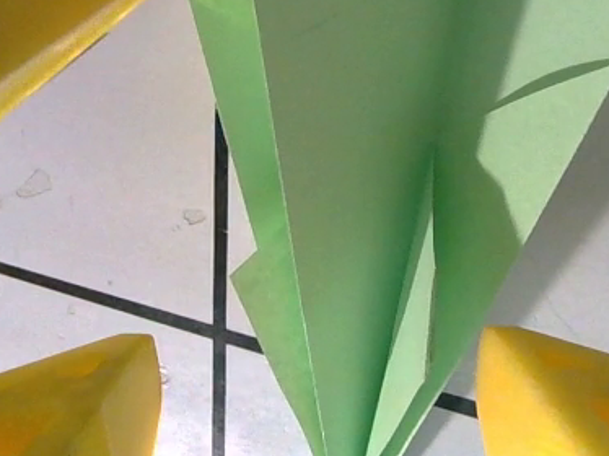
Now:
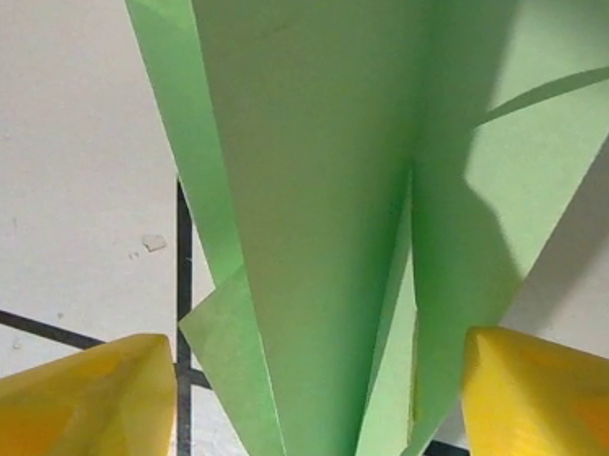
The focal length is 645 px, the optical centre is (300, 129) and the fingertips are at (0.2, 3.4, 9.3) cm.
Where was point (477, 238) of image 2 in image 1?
[486, 208]
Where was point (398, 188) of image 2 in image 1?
[421, 164]
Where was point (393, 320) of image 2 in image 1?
[415, 276]
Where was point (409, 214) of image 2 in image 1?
[431, 187]
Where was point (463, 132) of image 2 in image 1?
[476, 118]
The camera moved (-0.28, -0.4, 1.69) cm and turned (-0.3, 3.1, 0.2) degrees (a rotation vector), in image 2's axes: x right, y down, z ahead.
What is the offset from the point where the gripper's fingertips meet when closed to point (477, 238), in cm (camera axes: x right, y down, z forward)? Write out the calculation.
Same point in image 1: (486, 208)
Lens distortion: small
Without the rotation = (486, 208) rotated by (0.3, -3.1, -0.2) degrees = (449, 203)
Parallax in y = 203 - 238 = -35 px
Pixels from centre = 203 - 129 = 74 px
Depth = (focal length · move down - pixels from centre · move ahead) / parallax = (645 · (-0.4) - 74 · 1.69) / (-35) = (-258 - 125.06) / (-35) = -383.06 / (-35) = 10.9 cm
Right of the camera = (x - centre x) · depth / focal length = (477 - 300) · 10.9 / 645 = 3.0 cm
Down from the camera = (y - centre y) · depth / focal length = (238 - 129) · 10.9 / 645 = 1.8 cm
From the fingertips = (right, down, depth) - fingertips = (3.0, 1.8, 10.9) - (0.2, 3.4, 9.3) = (2.8, -1.6, 1.6) cm
If I closed now, would that point be between the fingertips? no
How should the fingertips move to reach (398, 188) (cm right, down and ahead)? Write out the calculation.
Same point in image 1: (421, 164)
Lens distortion: small
Without the rotation = (421, 164) rotated by (0.3, -3.1, -0.2) degrees = (385, 160)
Parallax in y = 160 - 188 = -28 px
Pixels from centre = 160 - 129 = 31 px
Depth = (focal length · move down - pixels from centre · move ahead) / parallax = (645 · (-0.4) - 31 · 1.69) / (-28) = (-258 - 52.39) / (-28) = -310.39 / (-28) = 11.1 cm
Right of the camera = (x - centre x) · depth / focal length = (398 - 300) · 11.1 / 645 = 1.7 cm
Down from the camera = (y - centre y) · depth / focal length = (188 - 129) · 11.1 / 645 = 1.0 cm
From the fingertips = (right, down, depth) - fingertips = (1.7, 1.0, 11.1) - (0.2, 3.4, 9.3) = (1.5, -2.4, 1.8) cm
If I closed now, would that point be between the fingertips? no
